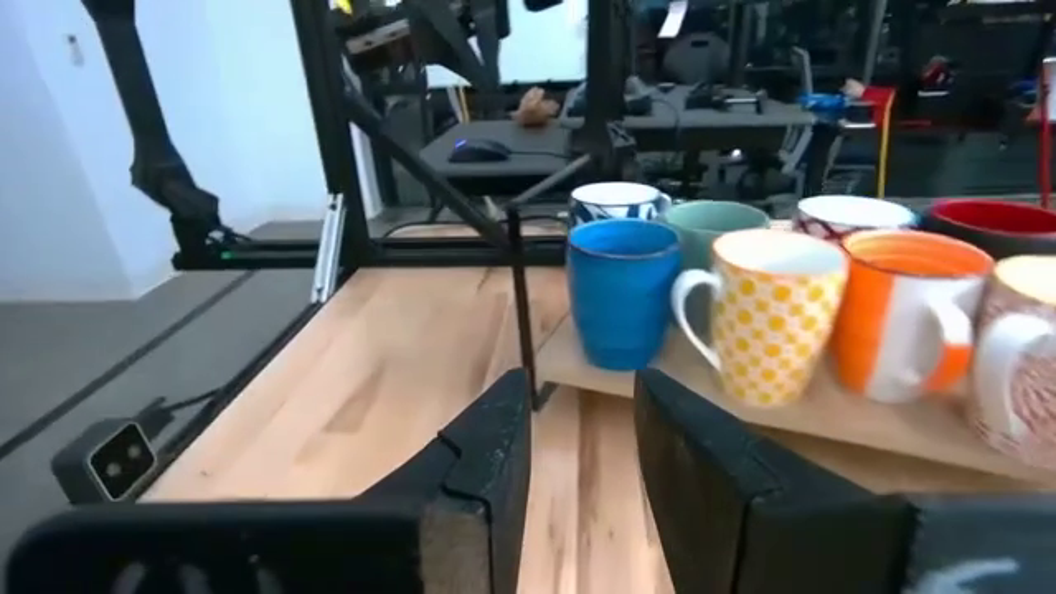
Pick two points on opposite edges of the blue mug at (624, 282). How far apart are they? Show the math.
True size ≈ 12.2 cm
Edge pixels: (624, 220), (624, 370)
Size in pixels = 370 − 220 = 150 px
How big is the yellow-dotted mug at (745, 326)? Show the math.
True size ≈ 12.0 cm
Edge pixels: (725, 389), (778, 231)
Size in pixels = √((778 − 725)² + (389 − 231)²) = 167 px
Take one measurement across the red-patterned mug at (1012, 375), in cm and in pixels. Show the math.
True size ≈ 11.9 cm
Edge pixels: (1012, 258), (1012, 456)
Size in pixels = 456 − 258 = 198 px
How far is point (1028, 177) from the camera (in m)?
2.343
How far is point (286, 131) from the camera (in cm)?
334.8
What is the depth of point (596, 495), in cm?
37.0
